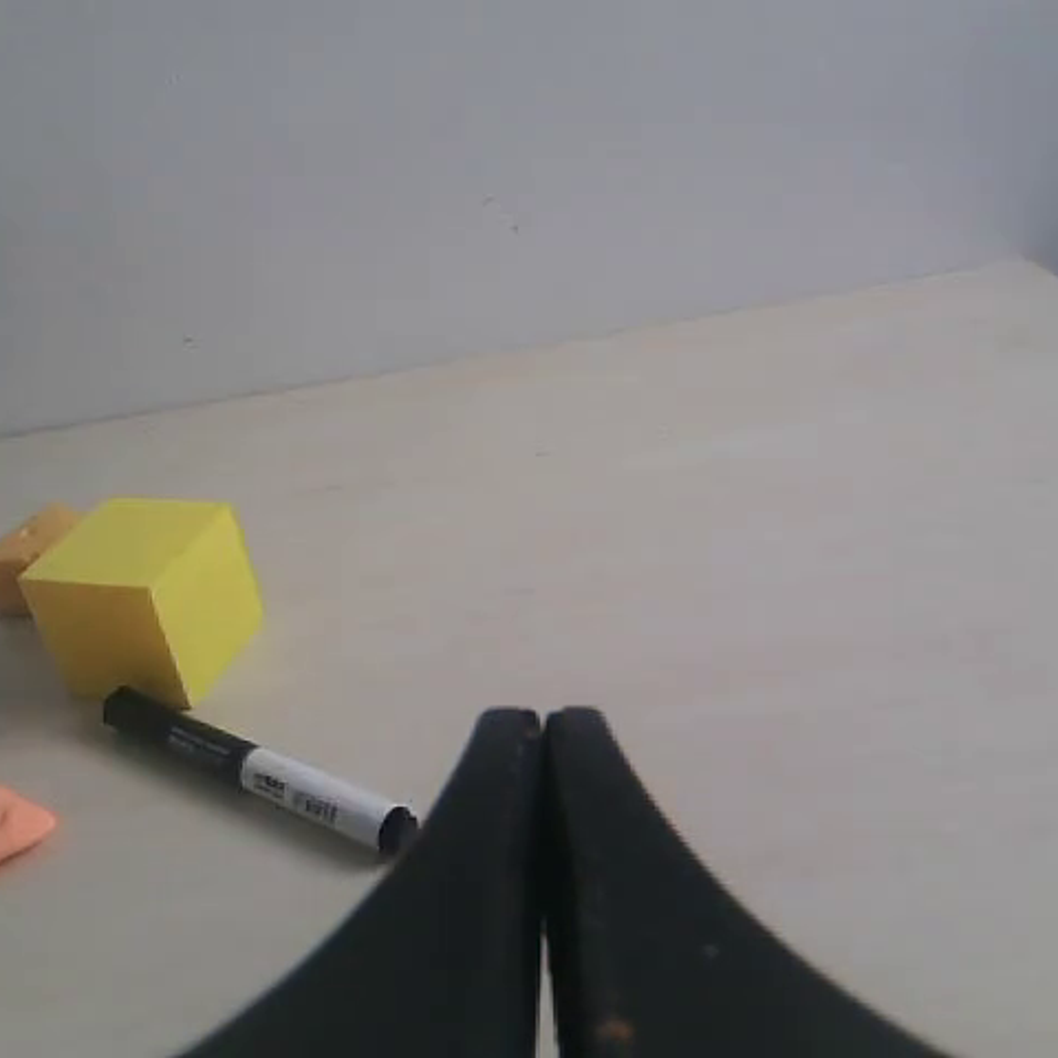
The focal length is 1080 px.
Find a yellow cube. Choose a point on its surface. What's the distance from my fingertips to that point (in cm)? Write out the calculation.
Where the fingertips would meet: pixel (546, 791), depth ≈ 12.0 cm
Yellow cube: pixel (142, 600), depth ≈ 40.6 cm
Forward = object depth - fingertip depth = 40.6 - 12.0 = 28.6 cm
Right of the fingertips ≈ -14.7 cm
Down from the fingertips ≈ 0.9 cm
Straight-line distance = √(forward² + right² + down²) = √(28.6² + (-14.7)² + 0.9²) = 32.2 cm
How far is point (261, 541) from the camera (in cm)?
53.8
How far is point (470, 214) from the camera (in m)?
0.653
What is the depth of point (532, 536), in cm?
51.1
